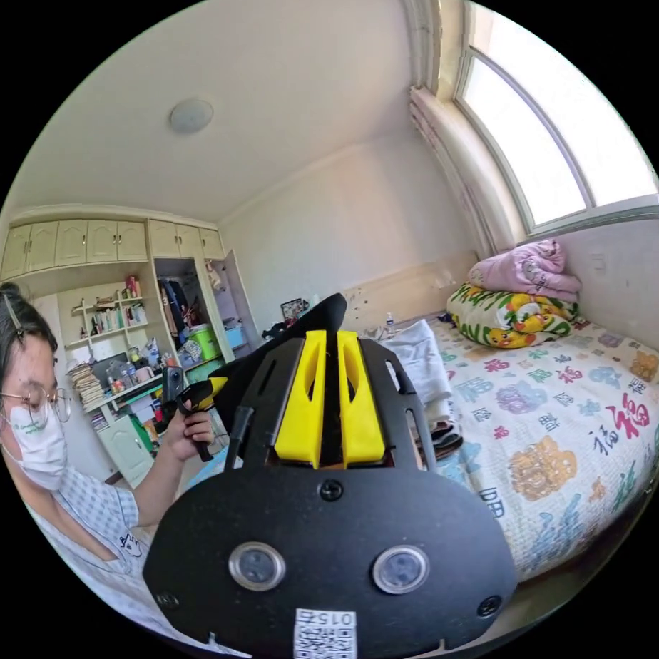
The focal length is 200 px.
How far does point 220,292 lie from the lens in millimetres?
4711

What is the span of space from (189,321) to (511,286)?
5.44 m

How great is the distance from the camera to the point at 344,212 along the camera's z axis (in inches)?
143.57

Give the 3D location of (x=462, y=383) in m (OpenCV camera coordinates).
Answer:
(0.949, 0.378, 1.223)

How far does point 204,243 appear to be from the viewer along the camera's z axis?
4196 millimetres

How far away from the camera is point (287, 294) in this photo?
4369 millimetres

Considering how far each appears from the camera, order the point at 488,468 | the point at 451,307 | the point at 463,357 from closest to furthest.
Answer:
the point at 488,468 < the point at 463,357 < the point at 451,307

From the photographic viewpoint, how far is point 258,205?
4.22 m

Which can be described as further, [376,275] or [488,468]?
[376,275]

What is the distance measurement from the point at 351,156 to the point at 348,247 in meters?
2.09

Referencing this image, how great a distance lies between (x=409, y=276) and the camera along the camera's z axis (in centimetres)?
347.9

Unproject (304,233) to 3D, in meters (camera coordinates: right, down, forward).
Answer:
(-0.528, -2.016, 3.989)

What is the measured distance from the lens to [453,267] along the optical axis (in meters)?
3.17

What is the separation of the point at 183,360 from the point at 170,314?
926mm

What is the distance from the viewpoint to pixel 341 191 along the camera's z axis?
3.57 meters

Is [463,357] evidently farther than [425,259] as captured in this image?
No

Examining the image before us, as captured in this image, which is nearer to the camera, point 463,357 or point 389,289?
point 463,357

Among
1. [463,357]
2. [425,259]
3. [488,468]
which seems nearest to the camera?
[488,468]

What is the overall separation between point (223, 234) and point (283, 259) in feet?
6.96

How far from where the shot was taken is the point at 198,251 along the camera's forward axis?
4.00m

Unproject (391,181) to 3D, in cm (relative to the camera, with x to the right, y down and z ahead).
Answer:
(116.8, -288.2, 322.2)

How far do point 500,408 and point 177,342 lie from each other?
480.5cm

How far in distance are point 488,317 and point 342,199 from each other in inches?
137.44
